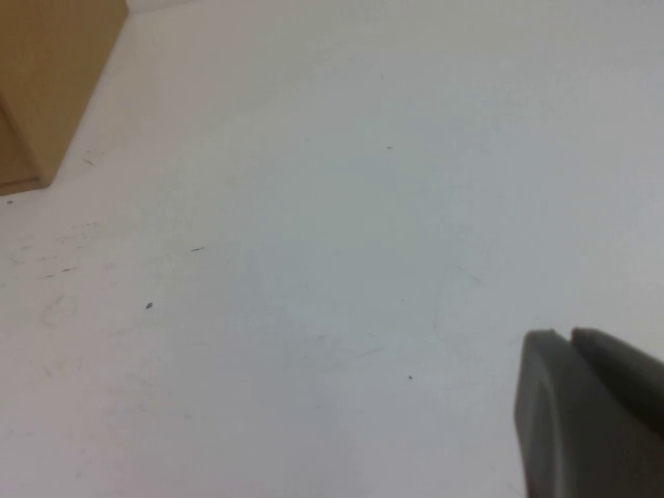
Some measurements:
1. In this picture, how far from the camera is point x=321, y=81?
about 517 millimeters
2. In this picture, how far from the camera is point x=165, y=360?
about 316 millimeters
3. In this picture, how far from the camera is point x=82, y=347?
about 333 millimeters
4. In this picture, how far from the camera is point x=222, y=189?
about 423 millimeters
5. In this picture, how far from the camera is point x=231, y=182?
about 427 millimeters
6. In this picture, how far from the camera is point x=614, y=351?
about 103 millimeters
